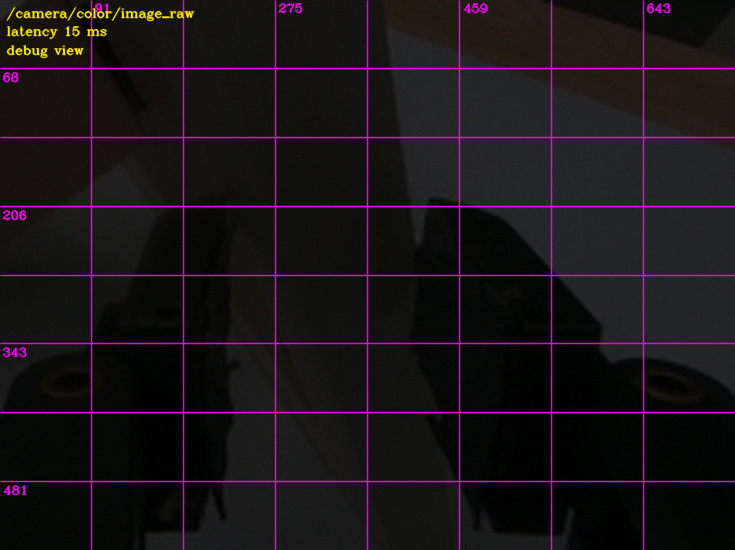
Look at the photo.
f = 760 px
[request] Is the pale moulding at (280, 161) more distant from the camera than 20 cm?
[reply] No
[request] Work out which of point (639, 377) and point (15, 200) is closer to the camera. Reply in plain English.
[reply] In the depth comparison of point (639, 377) and point (15, 200), the closer one is point (639, 377).
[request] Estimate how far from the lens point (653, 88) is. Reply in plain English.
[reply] The depth of point (653, 88) is 40.8 cm.
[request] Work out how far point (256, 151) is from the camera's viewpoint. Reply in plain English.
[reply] Looking through the camera, point (256, 151) is about 8.4 cm away.
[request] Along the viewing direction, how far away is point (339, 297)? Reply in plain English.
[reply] As far as I can tell, point (339, 297) is 11.0 cm from the camera.
